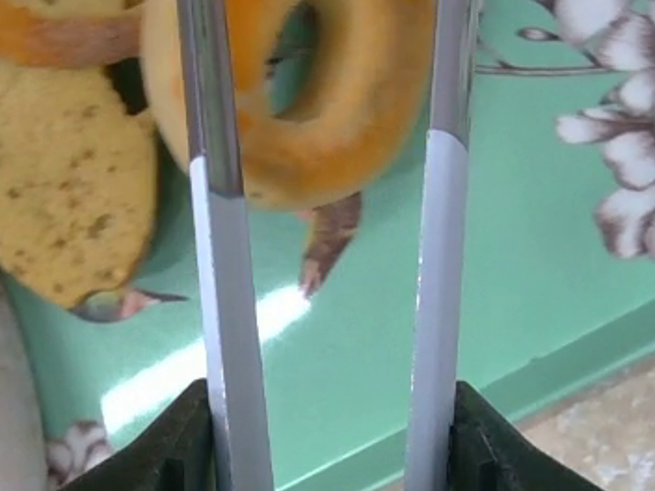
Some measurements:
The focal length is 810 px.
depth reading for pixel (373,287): 26.8 centimetres
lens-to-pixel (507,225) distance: 25.6 centimetres
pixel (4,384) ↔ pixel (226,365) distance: 18.5 centimetres
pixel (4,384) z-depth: 28.0 centimetres
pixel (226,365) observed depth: 12.6 centimetres
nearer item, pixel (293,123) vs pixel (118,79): pixel (293,123)
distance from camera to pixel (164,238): 28.6 centimetres
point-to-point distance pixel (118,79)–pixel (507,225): 13.2 centimetres
